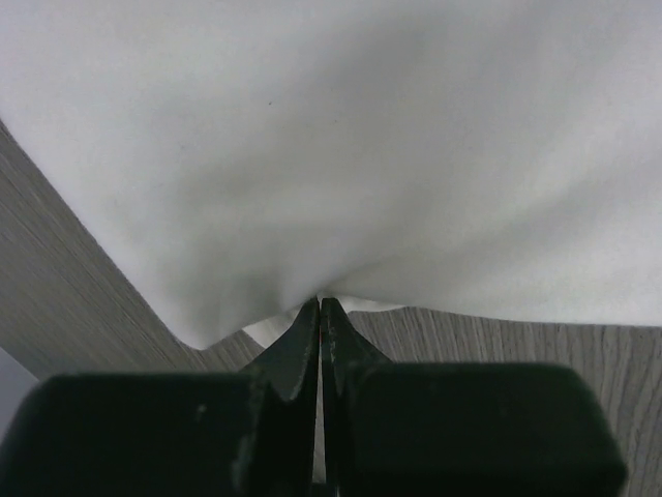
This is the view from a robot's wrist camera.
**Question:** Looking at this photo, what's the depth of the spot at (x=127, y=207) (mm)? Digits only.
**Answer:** 130

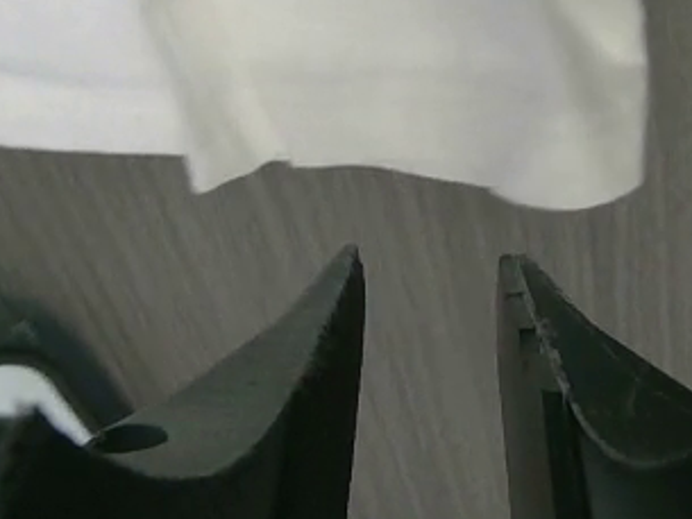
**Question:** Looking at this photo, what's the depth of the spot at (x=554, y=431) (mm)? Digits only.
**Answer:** 77

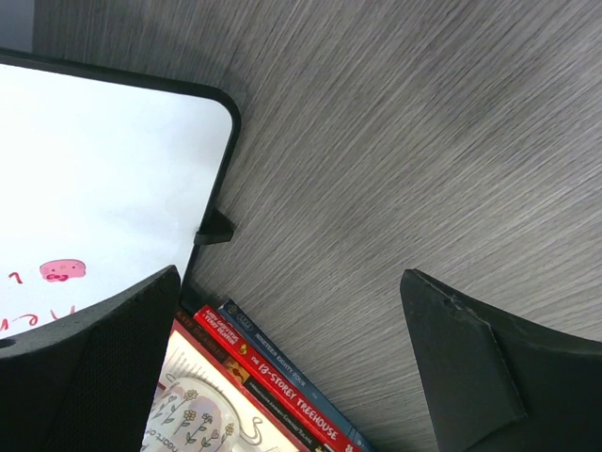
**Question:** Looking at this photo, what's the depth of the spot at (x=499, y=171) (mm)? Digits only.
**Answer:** 186

